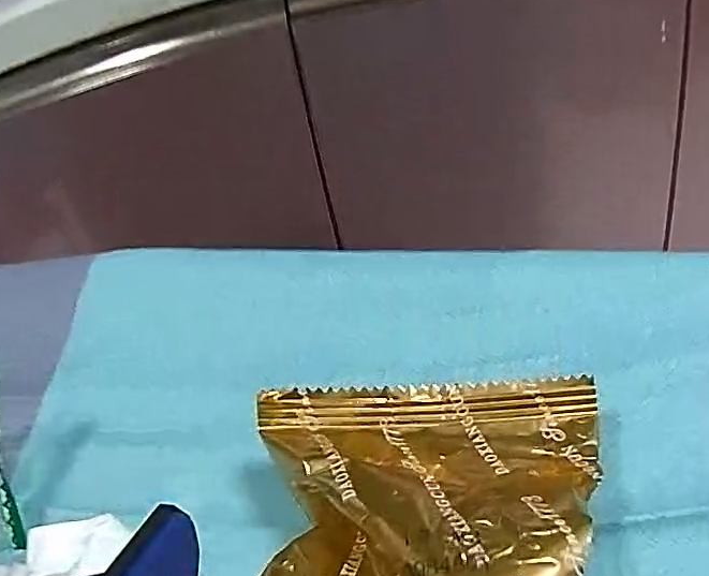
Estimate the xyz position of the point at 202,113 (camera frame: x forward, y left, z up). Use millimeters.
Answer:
(502, 124, 138)

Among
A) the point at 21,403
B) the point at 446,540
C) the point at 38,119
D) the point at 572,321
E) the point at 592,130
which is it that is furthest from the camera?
the point at 592,130

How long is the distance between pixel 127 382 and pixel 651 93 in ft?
1.699

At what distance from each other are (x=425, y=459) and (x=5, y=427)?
0.165 meters

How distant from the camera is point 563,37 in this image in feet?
1.630

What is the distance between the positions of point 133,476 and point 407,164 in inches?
16.32

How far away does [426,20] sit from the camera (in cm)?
47.8

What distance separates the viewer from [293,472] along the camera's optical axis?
0.505 ft

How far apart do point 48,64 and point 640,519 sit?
0.505 meters

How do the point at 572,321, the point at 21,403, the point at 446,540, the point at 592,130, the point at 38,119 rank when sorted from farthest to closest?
the point at 592,130
the point at 38,119
the point at 21,403
the point at 572,321
the point at 446,540

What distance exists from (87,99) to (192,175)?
11.1 centimetres

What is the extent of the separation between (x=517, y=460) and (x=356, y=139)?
426mm

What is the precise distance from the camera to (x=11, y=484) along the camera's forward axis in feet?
0.648

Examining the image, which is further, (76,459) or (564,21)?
(564,21)

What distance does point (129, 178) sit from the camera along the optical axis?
52.4 centimetres

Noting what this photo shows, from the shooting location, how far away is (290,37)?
0.476m

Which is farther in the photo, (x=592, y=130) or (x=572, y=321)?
(x=592, y=130)

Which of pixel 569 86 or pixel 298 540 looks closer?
pixel 298 540

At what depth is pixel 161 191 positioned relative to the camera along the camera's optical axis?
537 millimetres

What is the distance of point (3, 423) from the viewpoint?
21.9 cm

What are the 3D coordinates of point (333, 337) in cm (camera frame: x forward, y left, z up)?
(21.3, 0.7, -1.6)

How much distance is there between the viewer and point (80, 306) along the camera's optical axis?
0.835 ft

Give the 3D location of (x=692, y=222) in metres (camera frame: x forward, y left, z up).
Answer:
(0.639, -0.361, 0.075)
